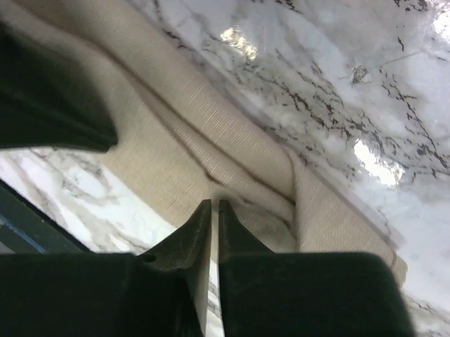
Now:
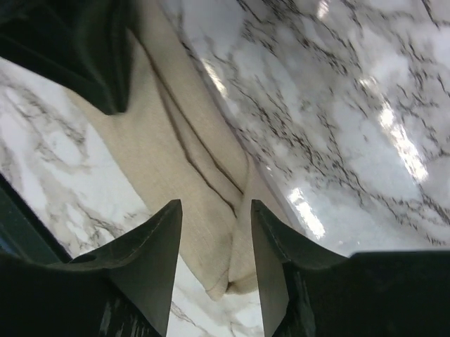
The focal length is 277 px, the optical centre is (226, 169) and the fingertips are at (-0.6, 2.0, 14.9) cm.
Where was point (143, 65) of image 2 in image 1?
[117, 79]
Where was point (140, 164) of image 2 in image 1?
[161, 190]
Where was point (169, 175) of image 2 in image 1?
[199, 197]
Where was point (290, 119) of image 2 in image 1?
[338, 99]
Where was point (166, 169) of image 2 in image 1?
[195, 190]
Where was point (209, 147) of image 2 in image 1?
[232, 156]
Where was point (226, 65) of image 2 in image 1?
[230, 46]
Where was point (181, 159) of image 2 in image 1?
[202, 177]
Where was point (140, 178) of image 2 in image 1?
[166, 206]
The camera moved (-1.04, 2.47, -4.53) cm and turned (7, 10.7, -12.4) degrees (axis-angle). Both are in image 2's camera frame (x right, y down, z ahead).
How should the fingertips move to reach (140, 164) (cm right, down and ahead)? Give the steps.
In image 1: (161, 190)
Lens distortion: small
With the camera's turn undone = (161, 190) rotated by (-7, -10.7, 12.4) degrees = (95, 205)
Parallax in x = 95 - 140 = -45 px
Pixels from centre = 95 - 226 = -131 px
Depth = (focal length * move right - pixels from centre * move ahead) / parallax = (277 * (-1.04) - (-131) * (-4.53)) / (-45) = (-288.08 - 593.43) / (-45) = -881.51 / (-45) = 19.6 cm
Right of the camera = (x - centre x) * depth / focal length = (140 - 226) * 19.6 / 277 = -6.1 cm
Down from the camera = (y - centre y) * depth / focal length = (164 - 169) * 19.6 / 277 = -0.4 cm
From the fingertips = (right, down, depth) - fingertips = (-6.1, -0.4, 19.6) - (-0.6, 2.0, 14.9) = (-5.5, -2.4, 4.7) cm
Between the fingers? no
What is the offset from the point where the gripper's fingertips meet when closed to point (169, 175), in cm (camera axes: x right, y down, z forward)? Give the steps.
In image 1: (199, 197)
Lens distortion: small
With the camera's turn undone = (199, 197) rotated by (-7, -10.7, 12.4) degrees = (135, 221)
Parallax in y = 221 - 175 = 46 px
Pixels from centre = 221 - 169 = 52 px
Depth = (focal length * move down - pixels from centre * move ahead) / parallax = (277 * 2.47 - 52 * (-4.53)) / 46 = (684.19 - (-235.56)) / 46 = 919.75 / 46 = 20.0 cm
Right of the camera = (x - centre x) * depth / focal length = (169 - 226) * 20.0 / 277 = -4.1 cm
Down from the camera = (y - centre y) * depth / focal length = (175 - 169) * 20.0 / 277 = 0.4 cm
From the fingertips = (right, down, depth) - fingertips = (-4.1, 0.4, 20.0) - (-0.6, 2.0, 14.9) = (-3.5, -1.6, 5.1) cm
Between the fingers? no
